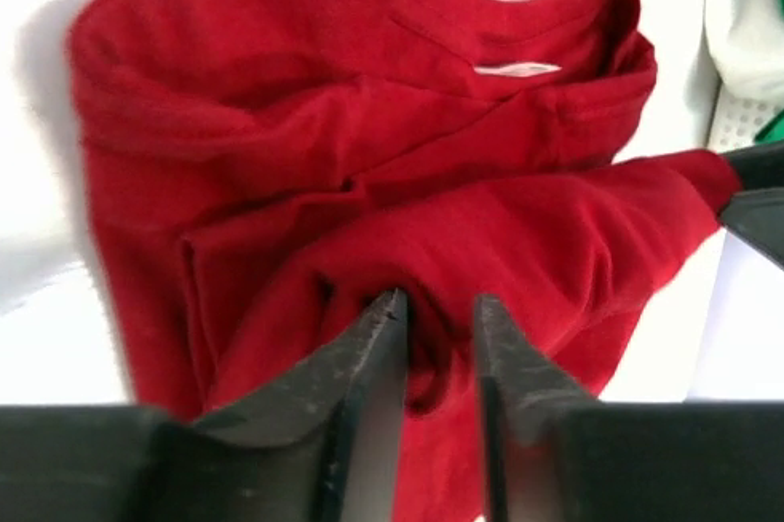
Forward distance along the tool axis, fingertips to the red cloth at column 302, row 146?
The red cloth at column 302, row 146 is 3.6 centimetres ahead.
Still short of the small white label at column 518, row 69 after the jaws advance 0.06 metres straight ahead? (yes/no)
Yes
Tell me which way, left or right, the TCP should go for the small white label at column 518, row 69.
That's right.
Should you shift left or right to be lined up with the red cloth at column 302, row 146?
Left, I think.
